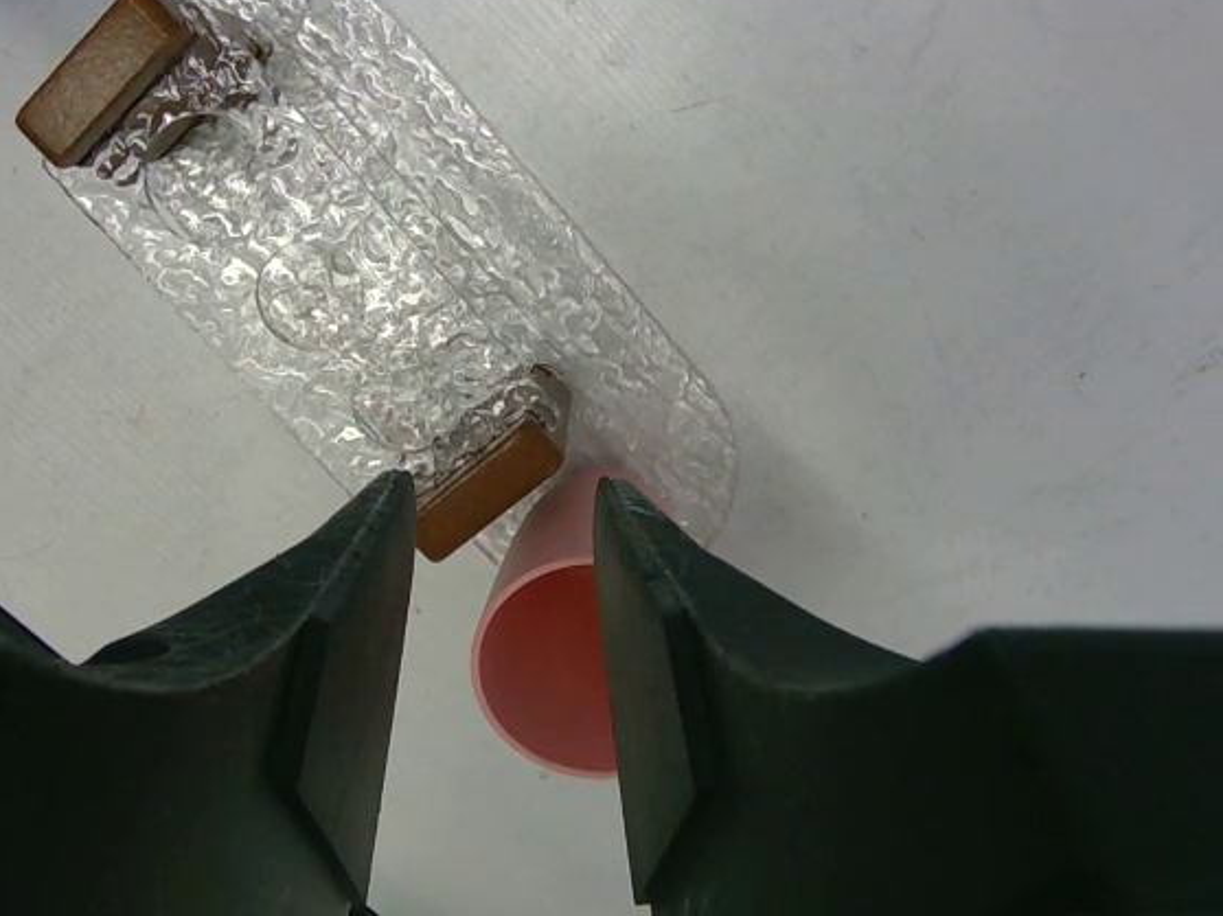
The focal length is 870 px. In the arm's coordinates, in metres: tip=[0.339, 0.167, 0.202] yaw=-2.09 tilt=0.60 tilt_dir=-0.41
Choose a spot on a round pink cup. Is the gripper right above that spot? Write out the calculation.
Round pink cup: pixel (555, 654)
Spot straight below the gripper: (545, 298)
Gap right in the image: about 0.008 m
Gap up in the image: about -0.117 m
Image right, in the arm's axes = (cos(yaw), sin(yaw)) = (cos(-2.09), sin(-2.09)) = (-0.496, -0.868)
Image up, in the arm's axes = (-sin(yaw), cos(yaw)) = (0.868, -0.496)
Move = gap right * image right + gap up * image up = 0.008 * (-0.496, -0.868) + (-0.117) * (0.868, -0.496) = (-0.106, 0.051) m
New position = tip + move = (0.339, 0.167) + (-0.106, 0.051) = (0.233, 0.218) m
Length of the move = sqrt((-0.106)^2 + 0.051^2) = 0.118 m
Lined up (within 0.02 m)? 0.118 >= 0.02, so no
